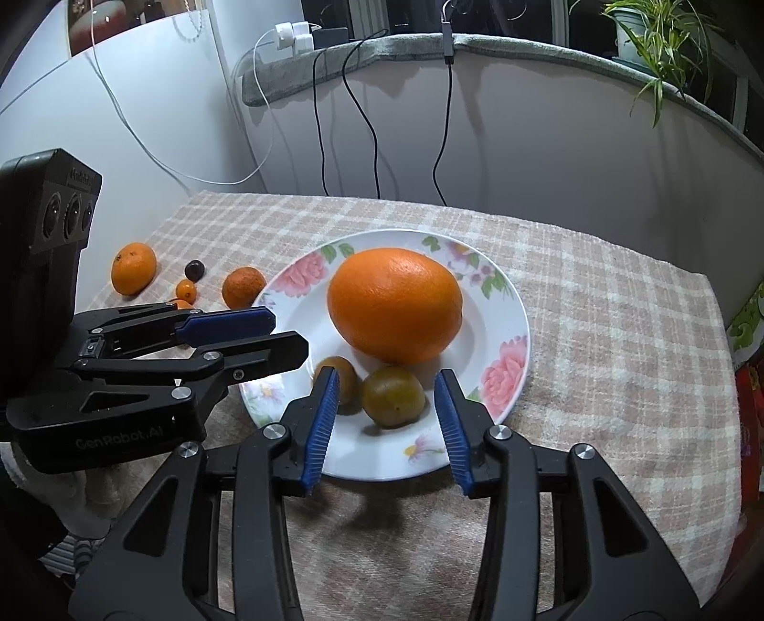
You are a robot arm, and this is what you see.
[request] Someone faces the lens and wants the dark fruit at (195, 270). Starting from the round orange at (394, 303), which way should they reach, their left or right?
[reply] right
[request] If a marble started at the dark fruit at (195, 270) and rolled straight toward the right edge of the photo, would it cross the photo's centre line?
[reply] yes
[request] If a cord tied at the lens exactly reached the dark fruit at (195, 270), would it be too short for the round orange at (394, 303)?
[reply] no
